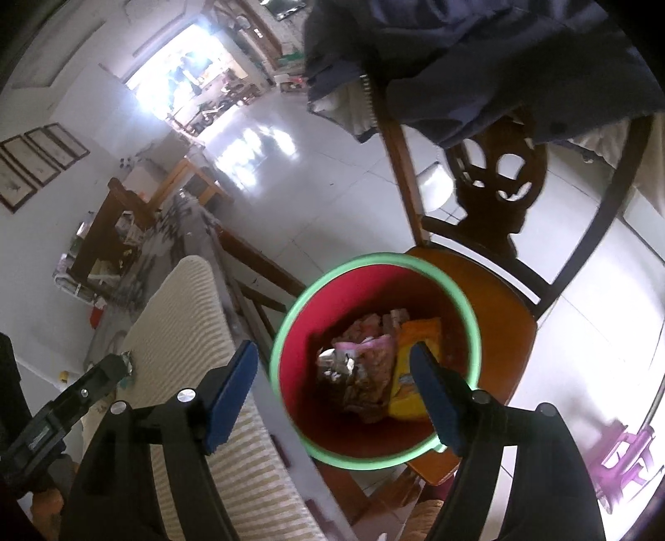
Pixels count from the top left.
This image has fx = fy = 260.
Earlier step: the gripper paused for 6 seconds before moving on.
Distance of the point at (404,381) from camera < 60 centimeters? -> Yes
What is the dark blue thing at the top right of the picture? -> A piece of clothing
What is the direct line distance between the point at (412,322) and the point at (183,333)? -> 30.8 centimeters
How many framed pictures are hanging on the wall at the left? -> There are three framed pictures on the wall.
Please compute the straight-line distance between the point at (404,381) and the point at (488,314). -> 27.1 centimeters
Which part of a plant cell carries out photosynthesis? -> The chloroplast
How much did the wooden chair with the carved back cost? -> I can't tell the chair's price from the photo.
I need to know which is nearer the camera, the point at (488,314) or the point at (514,413). -> The point at (514,413)
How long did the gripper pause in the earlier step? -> It paused for 6 seconds.
